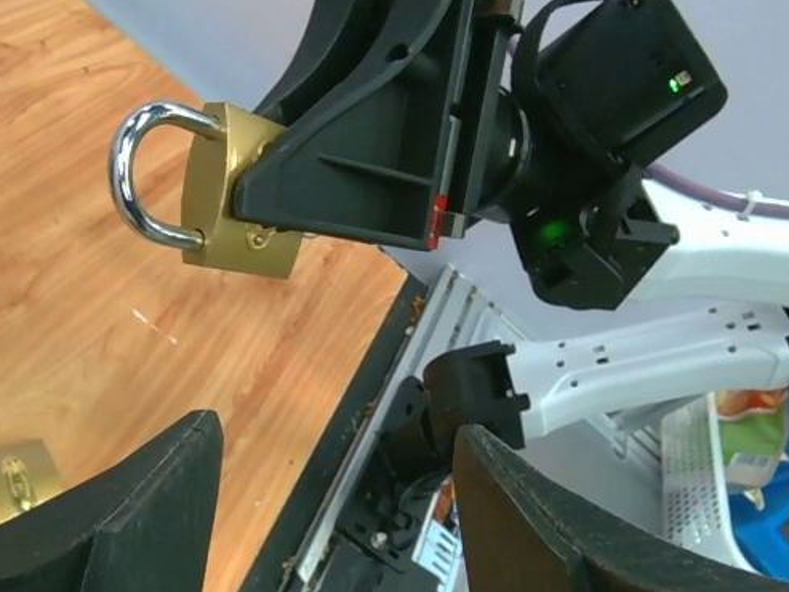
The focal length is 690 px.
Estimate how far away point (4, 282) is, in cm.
50.2
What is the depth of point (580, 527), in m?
0.086
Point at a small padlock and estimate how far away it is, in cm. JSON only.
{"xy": [13, 471], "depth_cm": 42.3}
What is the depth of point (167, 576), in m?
0.105
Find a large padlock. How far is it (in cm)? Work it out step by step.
Location: (220, 242)
Endpoints: (197, 264), (220, 103)
Apparent size = √((220 - 197)² + (264 - 103)²) = 163 px
True size ≈ 4.7 cm
Distance from the camera = focal length · true size / apparent size = 690 · 4.7 / 163 = 19.9 cm
